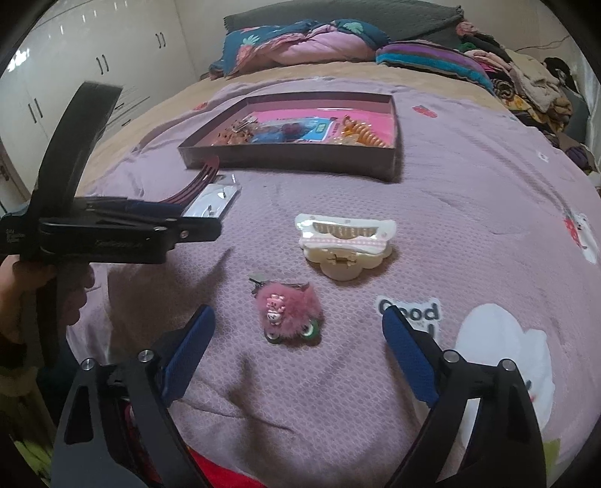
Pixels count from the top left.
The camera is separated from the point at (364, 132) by 0.25 m.
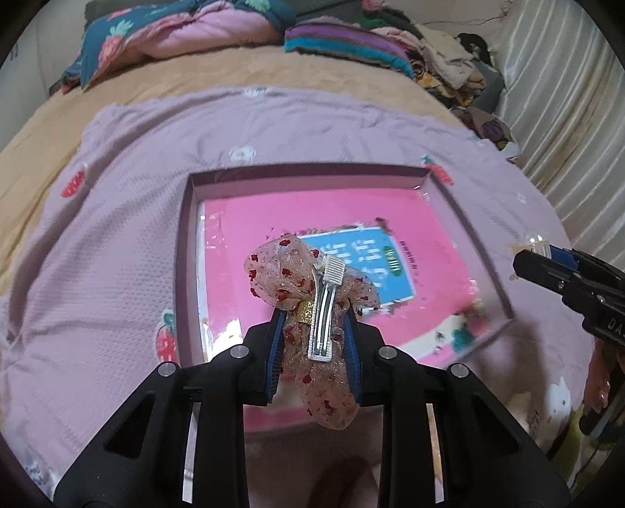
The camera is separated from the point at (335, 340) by 0.11 m.
